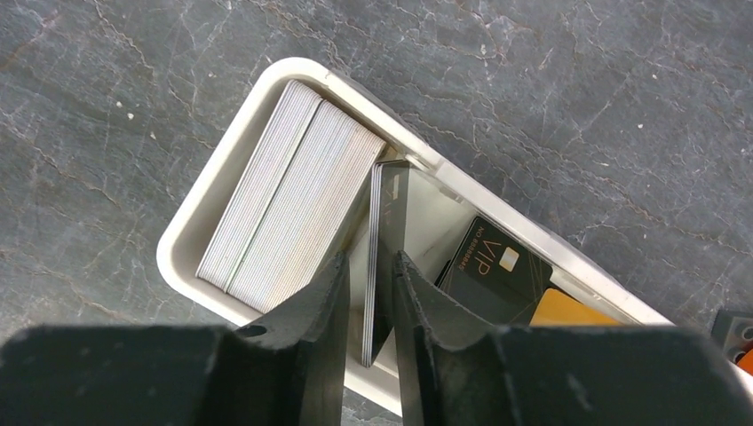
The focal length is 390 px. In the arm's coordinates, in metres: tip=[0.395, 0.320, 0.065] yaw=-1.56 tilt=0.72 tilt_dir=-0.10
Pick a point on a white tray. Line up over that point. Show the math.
White tray: pixel (186, 230)
Going straight down, the gripper lands at: (370, 257)
Gap right in the image ≈ -0.068 m
Gap up in the image ≈ 0.013 m
Image right, in the arm's axes = (cos(yaw), sin(yaw)) = (cos(-1.56), sin(-1.56)) = (0.011, -1.000)
Image up, in the arm's axes = (-sin(yaw), cos(yaw)) = (1.000, 0.011)
Move = gap right · image right + gap up · image up = -0.068 · (0.011, -1.000) + 0.013 · (1.000, 0.011) = (0.012, 0.068) m
Target = tip + move = (0.395, 0.320) + (0.012, 0.068) = (0.407, 0.388) m
Distance to move = √(0.012² + 0.068²) = 0.069 m
Lined up before the move (within 0.02 m)? 0.069 ≥ 0.02, so no
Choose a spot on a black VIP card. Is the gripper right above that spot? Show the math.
Black VIP card: pixel (497, 275)
Going straight down, the gripper lands at: (370, 257)
Gap right in the image ≈ 0.070 m
Gap up in the image ≈ -0.024 m
Image right, in the arm's axes = (cos(yaw), sin(yaw)) = (cos(-1.56), sin(-1.56)) = (0.011, -1.000)
Image up, in the arm's axes = (-sin(yaw), cos(yaw)) = (1.000, 0.011)
Move = gap right · image right + gap up · image up = 0.070 · (0.011, -1.000) + (-0.024) · (1.000, 0.011) = (-0.023, -0.070) m
Target = tip + move = (0.395, 0.320) + (-0.023, -0.070) = (0.372, 0.250) m
Distance to move = √((-0.023)² + (-0.070)²) = 0.074 m
Lined up (within 0.02 m)? 0.074 ≥ 0.02, so no
